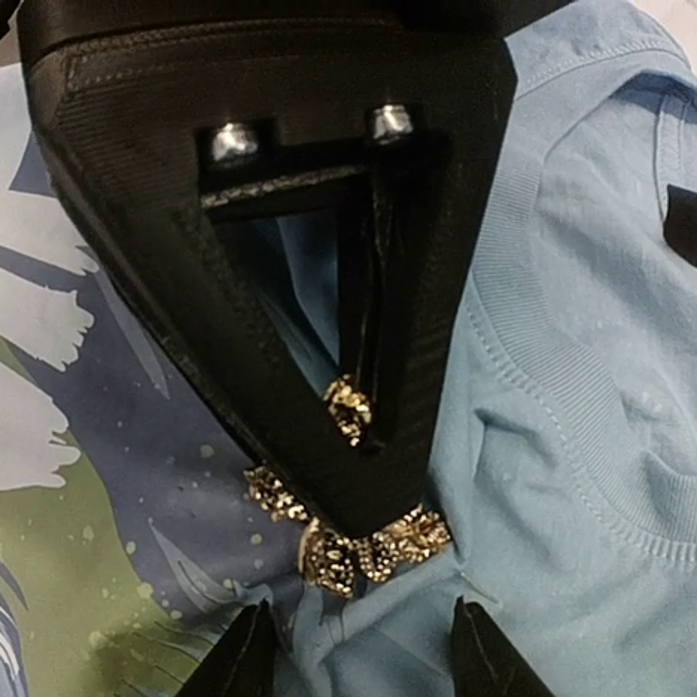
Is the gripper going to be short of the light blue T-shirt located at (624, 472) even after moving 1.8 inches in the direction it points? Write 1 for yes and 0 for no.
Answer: 0
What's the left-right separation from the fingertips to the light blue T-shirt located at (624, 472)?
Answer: Looks like 0.06 metres right.
